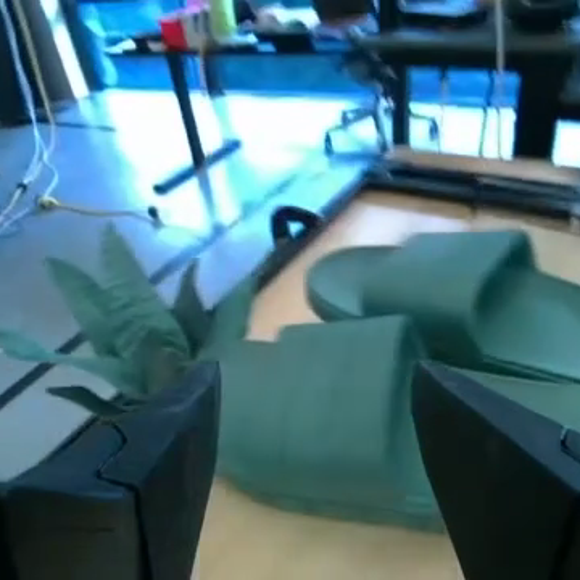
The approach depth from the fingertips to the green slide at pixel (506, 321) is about 7.6 inches.
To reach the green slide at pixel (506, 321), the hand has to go right.
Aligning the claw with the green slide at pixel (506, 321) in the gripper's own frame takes 5.5 inches right and 2.6 inches down.
